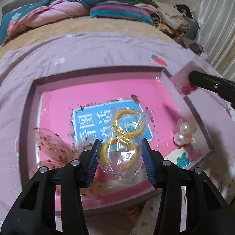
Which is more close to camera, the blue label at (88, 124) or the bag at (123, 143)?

bag

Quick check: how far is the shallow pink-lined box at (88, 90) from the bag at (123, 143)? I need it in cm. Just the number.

14.8

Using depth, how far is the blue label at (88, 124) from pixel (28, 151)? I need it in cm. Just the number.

10.9

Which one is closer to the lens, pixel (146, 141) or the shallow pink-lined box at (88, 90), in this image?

pixel (146, 141)

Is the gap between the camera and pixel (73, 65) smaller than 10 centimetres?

no

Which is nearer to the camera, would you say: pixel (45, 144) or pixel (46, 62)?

pixel (45, 144)

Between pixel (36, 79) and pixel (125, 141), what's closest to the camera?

pixel (125, 141)

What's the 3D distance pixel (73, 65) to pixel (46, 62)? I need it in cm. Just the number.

9.6

